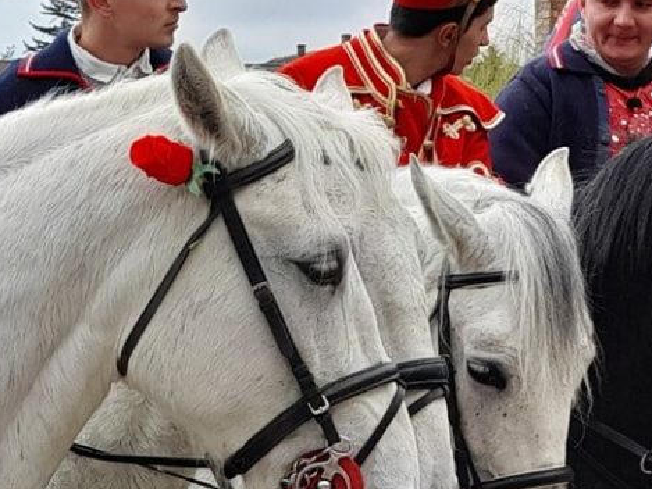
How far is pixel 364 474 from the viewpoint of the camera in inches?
93.3

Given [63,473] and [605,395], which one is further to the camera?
[605,395]

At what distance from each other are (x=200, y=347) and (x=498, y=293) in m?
1.17

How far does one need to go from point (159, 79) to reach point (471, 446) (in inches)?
50.8

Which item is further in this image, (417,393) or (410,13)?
(410,13)

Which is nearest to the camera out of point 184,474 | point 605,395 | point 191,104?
point 191,104

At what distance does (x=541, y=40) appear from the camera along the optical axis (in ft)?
43.9

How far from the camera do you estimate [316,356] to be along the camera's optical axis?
7.85 ft

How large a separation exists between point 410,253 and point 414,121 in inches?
65.9

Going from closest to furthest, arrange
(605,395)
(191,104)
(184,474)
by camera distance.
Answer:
1. (191,104)
2. (184,474)
3. (605,395)

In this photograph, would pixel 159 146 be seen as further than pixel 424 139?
No

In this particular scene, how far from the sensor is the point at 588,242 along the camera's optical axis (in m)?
3.83

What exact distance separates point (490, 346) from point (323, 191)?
1.00 metres

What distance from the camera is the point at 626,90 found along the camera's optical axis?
470 cm

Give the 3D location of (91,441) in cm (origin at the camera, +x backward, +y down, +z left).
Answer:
(-301, 46, 55)

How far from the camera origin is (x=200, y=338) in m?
2.39

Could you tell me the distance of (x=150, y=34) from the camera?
4013 millimetres

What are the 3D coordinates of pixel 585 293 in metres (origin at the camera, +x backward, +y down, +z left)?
(-3.54, 0.13, -0.71)

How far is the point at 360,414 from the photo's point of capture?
7.82ft

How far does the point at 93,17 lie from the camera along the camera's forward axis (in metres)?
4.07

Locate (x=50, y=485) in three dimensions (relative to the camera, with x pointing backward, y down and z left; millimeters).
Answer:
(-3024, 562, 641)

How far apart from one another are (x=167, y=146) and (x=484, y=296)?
1255 millimetres

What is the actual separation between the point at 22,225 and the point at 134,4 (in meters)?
1.69
